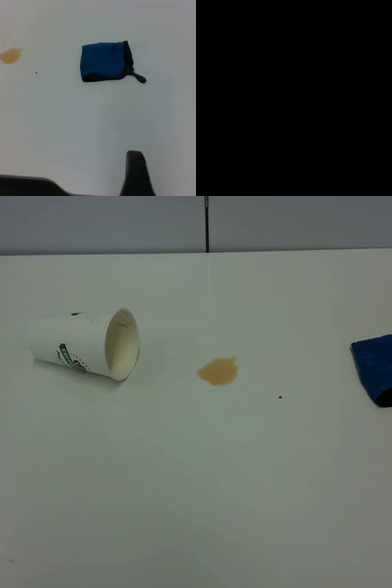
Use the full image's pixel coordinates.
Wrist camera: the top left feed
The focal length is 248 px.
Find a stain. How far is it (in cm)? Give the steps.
Position in the image: (10, 56)
Edge pixels: (1, 60), (20, 52)
Size in pixels = sqrt((20 - 1)**2 + (60 - 52)**2) = 21 px
Physical size ~ 5.0 cm
Distance = focal length * physical size / size in pixels = 248 * 5.0 / 21 = 59.0 cm
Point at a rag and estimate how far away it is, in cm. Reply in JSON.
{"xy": [104, 62], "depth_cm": 59.1}
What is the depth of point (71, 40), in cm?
65.1
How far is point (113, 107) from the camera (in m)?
0.54
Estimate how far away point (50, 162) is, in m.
0.49
